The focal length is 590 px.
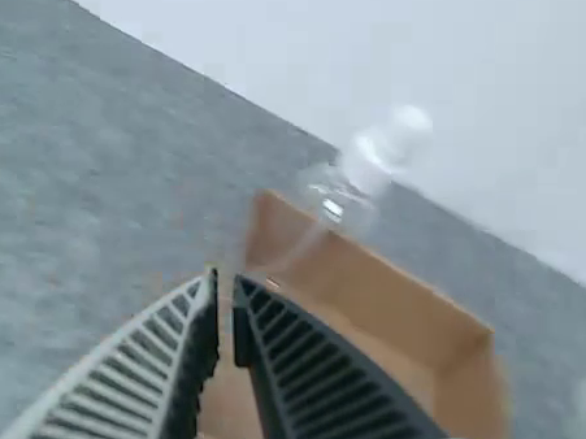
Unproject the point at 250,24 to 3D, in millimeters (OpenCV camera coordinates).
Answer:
(-31, -143, 428)

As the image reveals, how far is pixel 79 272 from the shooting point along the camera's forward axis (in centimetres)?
28.5

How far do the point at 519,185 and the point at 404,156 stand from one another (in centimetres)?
30.9

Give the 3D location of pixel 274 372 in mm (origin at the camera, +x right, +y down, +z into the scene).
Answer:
(-3, 27, 103)

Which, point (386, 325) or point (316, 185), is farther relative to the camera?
point (386, 325)

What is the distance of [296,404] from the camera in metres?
0.094

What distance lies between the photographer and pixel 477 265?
1.624 ft

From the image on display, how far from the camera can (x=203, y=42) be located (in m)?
0.440

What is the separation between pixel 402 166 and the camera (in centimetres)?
24.8

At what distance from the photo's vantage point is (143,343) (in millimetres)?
107

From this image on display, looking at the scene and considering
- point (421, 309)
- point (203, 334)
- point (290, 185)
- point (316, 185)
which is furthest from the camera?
point (290, 185)

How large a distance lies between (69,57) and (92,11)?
6.4cm

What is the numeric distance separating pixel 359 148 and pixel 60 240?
0.508ft

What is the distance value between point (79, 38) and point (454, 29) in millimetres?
264

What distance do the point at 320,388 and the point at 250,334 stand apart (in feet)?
0.082

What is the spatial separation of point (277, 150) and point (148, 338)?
0.348 metres

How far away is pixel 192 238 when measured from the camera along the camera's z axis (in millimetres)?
339

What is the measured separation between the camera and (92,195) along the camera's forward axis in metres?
0.320

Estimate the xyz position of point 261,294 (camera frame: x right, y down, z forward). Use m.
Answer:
(-0.007, 0.016, 0.125)

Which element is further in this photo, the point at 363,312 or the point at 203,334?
the point at 363,312

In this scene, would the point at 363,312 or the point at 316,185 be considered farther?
the point at 363,312

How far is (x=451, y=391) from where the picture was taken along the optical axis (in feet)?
1.141

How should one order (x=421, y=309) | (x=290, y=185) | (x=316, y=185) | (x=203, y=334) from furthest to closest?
(x=290, y=185), (x=421, y=309), (x=316, y=185), (x=203, y=334)
